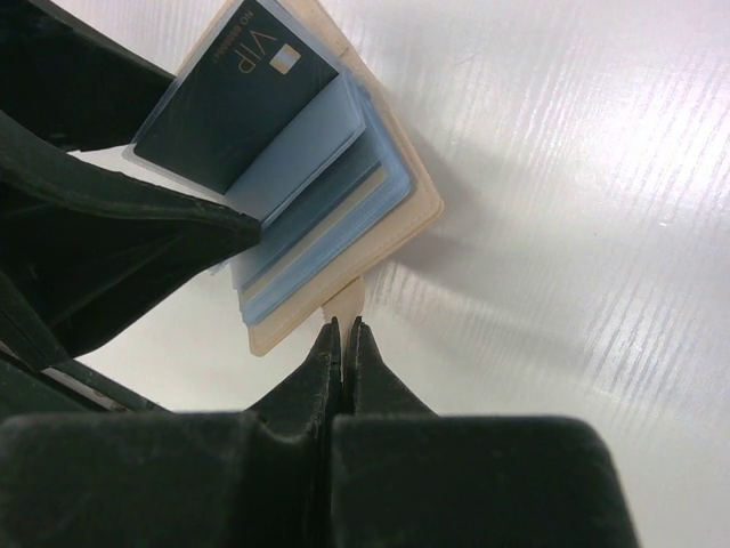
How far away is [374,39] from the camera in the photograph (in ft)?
0.632

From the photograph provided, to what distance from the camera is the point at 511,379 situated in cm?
20.2

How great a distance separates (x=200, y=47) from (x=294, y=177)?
6.2cm

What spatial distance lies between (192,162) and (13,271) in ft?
0.365

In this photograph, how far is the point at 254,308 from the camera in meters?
0.190

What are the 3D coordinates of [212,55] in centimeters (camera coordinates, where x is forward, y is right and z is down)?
(17.3, -6.0, -8.6)

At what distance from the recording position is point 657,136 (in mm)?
163

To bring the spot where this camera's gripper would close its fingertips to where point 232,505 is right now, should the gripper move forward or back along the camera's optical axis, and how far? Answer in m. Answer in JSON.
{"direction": "back", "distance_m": 0.115}

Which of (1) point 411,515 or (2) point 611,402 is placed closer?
(1) point 411,515

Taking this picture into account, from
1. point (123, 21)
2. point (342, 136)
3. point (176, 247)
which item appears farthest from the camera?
point (123, 21)

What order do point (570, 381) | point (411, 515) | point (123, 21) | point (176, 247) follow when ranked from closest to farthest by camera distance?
point (411, 515)
point (176, 247)
point (570, 381)
point (123, 21)

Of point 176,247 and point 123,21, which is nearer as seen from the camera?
point 176,247

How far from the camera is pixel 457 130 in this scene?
7.40 inches

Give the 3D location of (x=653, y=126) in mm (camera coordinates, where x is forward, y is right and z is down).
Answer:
(163, 105, -55)

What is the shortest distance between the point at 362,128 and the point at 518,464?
0.154 m

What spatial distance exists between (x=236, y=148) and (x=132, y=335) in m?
0.153

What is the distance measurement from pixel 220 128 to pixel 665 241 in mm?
188

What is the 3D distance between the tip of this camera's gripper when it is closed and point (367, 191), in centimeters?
5.4

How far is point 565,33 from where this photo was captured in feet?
0.548

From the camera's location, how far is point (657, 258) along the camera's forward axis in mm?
171

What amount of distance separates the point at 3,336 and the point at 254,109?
126 mm

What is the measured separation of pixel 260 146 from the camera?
0.682 ft

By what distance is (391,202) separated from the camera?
0.159 metres

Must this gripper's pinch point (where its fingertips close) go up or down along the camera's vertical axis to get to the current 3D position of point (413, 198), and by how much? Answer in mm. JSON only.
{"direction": "up", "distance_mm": 48}

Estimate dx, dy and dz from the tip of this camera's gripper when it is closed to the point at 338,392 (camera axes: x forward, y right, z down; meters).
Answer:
(-0.057, 0.000, 0.004)

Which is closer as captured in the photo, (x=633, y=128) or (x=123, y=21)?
(x=633, y=128)

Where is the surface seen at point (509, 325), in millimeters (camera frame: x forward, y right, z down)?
(197, 62, 22)
